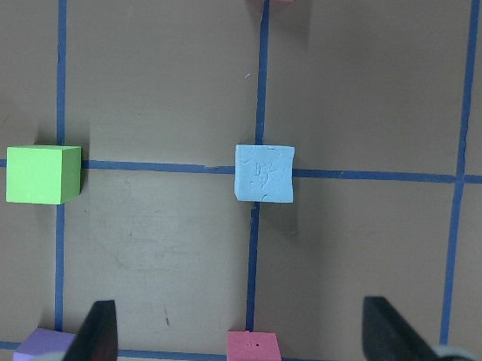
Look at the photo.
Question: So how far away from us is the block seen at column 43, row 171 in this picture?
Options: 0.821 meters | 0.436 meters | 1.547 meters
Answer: 0.436 meters

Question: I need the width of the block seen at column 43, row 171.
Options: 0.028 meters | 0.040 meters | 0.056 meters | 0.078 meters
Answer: 0.078 meters

